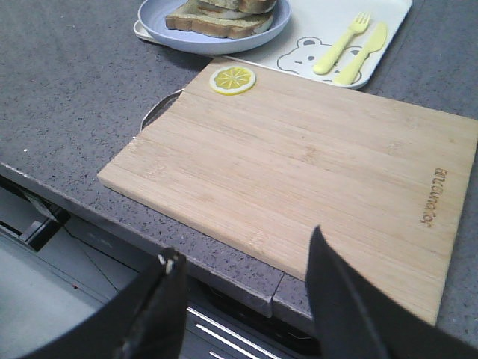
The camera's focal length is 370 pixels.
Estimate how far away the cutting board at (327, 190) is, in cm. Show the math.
Physical size ≈ 32.7 cm
Edges: (131, 141), (457, 223)
Size in pixels = sqrt((457 - 131)^2 + (223 - 141)^2) = 336 px
Distance = focal length * physical size / size in pixels = 370 * 32.7 / 336 = 36.0 cm
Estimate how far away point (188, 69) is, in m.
0.523
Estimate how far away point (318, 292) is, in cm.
9.4
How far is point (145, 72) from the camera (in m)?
0.529
